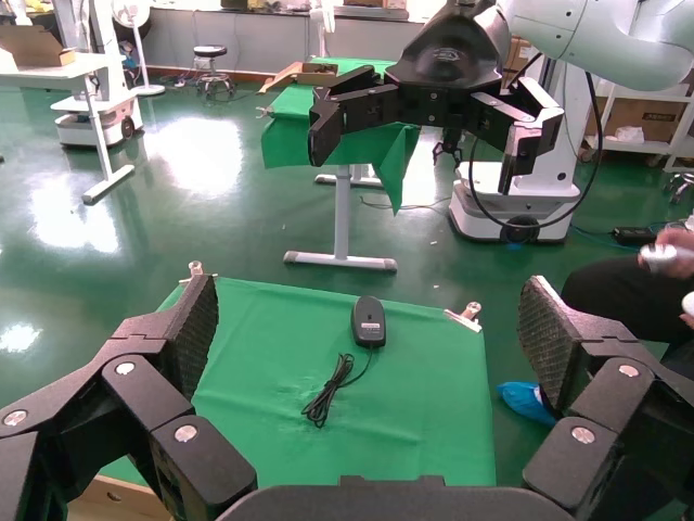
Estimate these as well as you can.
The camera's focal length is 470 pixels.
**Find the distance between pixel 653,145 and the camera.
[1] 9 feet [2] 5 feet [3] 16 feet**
[1] 9 feet

